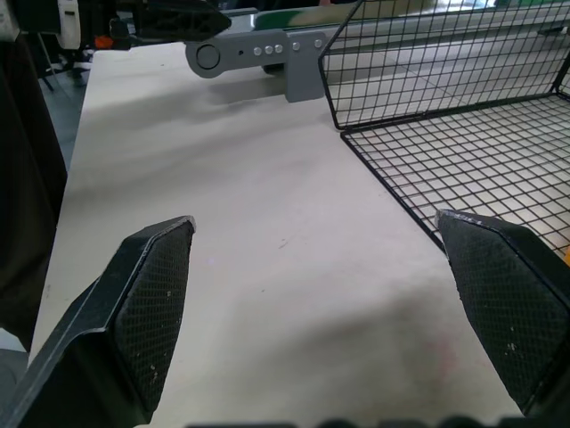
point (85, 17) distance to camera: 244 millimeters
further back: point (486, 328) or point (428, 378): point (428, 378)
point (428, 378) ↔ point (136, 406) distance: 130 millimeters
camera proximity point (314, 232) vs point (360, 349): point (360, 349)
